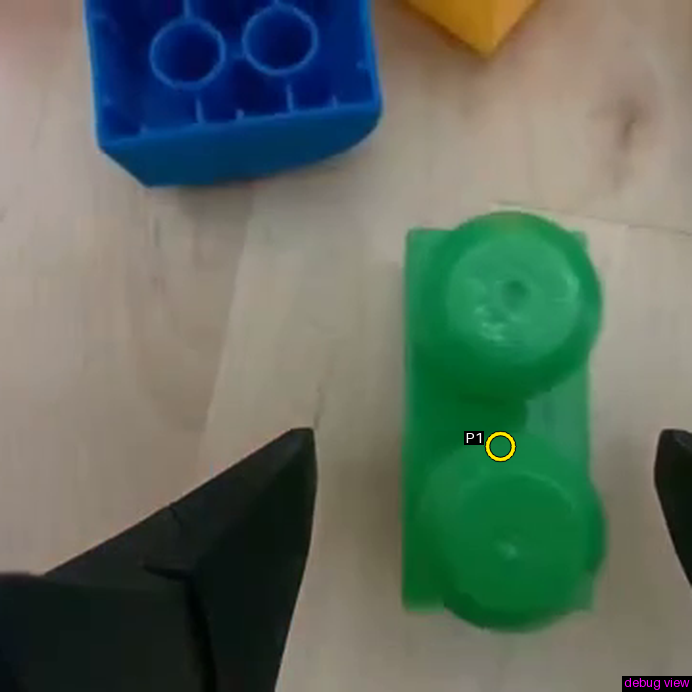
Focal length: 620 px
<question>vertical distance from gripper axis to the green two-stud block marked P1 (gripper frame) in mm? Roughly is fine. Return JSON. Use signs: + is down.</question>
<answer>{"down_mm": -13}</answer>
